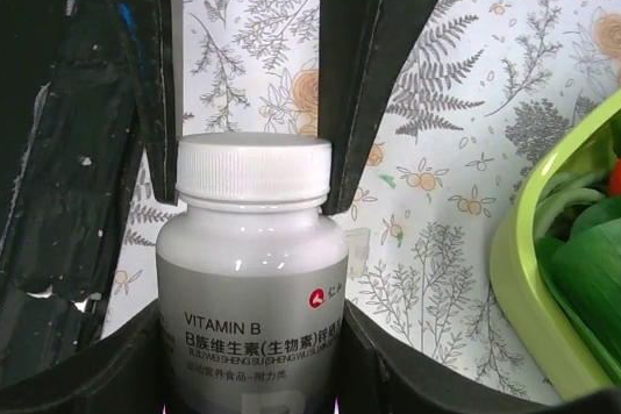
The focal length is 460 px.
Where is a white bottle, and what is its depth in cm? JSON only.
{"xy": [252, 262], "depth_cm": 10.0}
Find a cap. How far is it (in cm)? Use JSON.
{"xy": [240, 166], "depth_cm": 9.9}
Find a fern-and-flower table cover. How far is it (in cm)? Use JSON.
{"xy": [514, 58], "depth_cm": 33.8}
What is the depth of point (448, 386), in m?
0.079
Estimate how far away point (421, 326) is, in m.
0.293
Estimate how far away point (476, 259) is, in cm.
30.4
